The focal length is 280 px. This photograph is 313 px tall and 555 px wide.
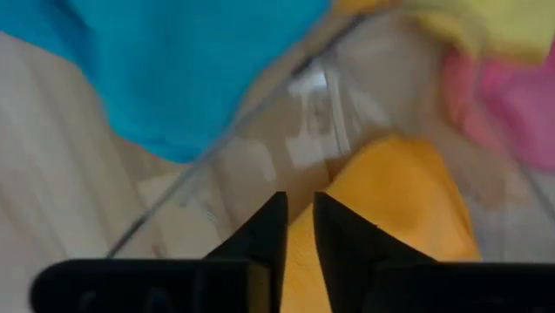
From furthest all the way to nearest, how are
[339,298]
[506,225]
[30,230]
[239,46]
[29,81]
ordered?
1. [506,225]
2. [30,230]
3. [29,81]
4. [239,46]
5. [339,298]

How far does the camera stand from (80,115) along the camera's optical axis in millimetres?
178

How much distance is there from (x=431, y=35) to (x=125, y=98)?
0.186 meters

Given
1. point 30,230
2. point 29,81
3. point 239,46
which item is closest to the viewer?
point 239,46

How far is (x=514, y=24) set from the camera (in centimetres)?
14.9

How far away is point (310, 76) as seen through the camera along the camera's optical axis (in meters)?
0.182

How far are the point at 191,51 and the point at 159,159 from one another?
8.4 centimetres

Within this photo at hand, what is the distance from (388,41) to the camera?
17.9 centimetres

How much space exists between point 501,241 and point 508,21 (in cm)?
18.1

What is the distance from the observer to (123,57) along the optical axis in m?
0.131

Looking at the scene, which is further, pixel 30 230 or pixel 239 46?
pixel 30 230

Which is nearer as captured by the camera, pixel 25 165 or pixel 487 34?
pixel 487 34

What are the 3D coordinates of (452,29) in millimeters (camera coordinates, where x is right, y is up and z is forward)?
(97, 70, 155)

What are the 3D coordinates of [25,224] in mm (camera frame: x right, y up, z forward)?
(-177, -48, 196)

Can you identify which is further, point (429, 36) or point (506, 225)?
point (506, 225)

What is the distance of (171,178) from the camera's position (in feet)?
0.641

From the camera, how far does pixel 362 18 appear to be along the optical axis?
174mm

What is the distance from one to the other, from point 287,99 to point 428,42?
9.8 cm

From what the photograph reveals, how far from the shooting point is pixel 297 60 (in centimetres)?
17.9

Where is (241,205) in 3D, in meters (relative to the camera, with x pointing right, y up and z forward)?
(-0.026, -0.036, 0.205)

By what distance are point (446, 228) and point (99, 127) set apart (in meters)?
0.228

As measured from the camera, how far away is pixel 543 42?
0.155m

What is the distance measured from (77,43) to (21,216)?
0.433 ft
